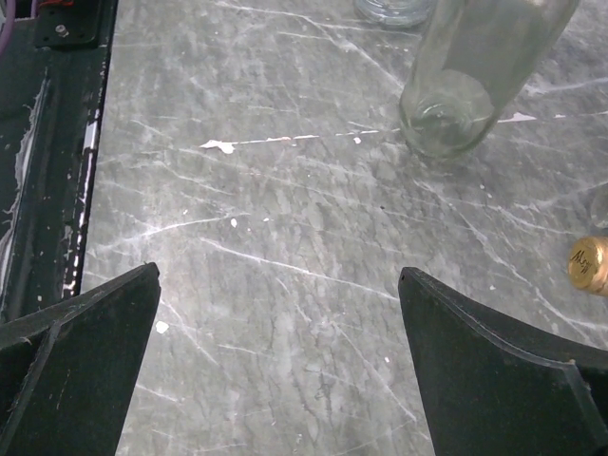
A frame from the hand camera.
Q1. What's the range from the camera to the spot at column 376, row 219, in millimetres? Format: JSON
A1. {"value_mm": 368}

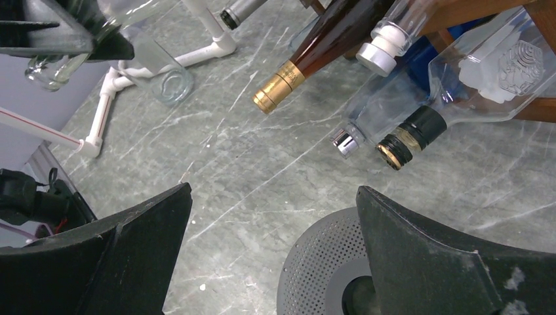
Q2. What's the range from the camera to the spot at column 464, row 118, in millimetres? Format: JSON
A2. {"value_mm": 232}

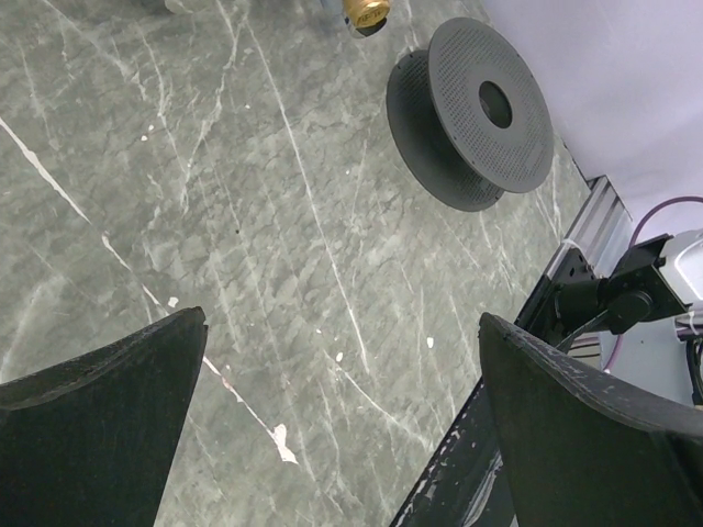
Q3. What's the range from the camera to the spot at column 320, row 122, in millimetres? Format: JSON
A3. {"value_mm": 445}

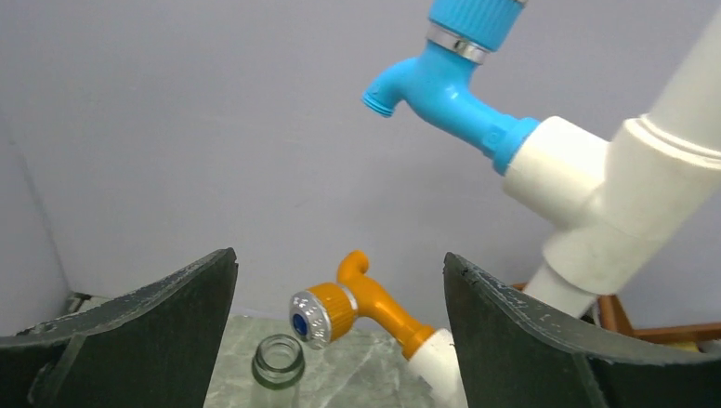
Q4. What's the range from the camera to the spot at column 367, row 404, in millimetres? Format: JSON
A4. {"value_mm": 520}

